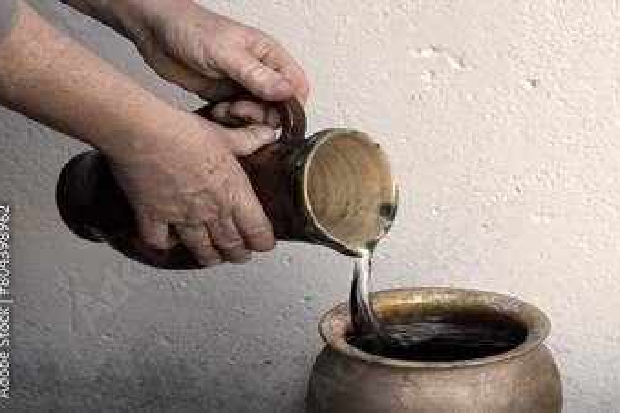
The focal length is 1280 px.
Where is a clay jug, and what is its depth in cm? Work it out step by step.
Location: (282, 183)
Opposite edges: (59, 209), (392, 180)
Span in pixels = √((392 - 59)² + (209 - 180)²) = 334 px
Physical span ≈ 26.0 cm
Distance from the camera = focal length × physical span / span in pixels = 1280 × 26.0 / 334 = 99.6 cm
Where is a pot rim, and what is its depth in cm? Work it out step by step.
Location: (454, 295)
Opposite edges: (319, 329), (549, 320)
Span in pixels = √((549 - 319)² + (329 - 320)²) = 230 px
Physical span ≈ 18.5 cm
Distance from the camera = focal length × physical span / span in pixels = 1280 × 18.5 / 230 = 103.0 cm
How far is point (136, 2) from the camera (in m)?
1.090
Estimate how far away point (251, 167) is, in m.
0.971
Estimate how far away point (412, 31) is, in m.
1.264
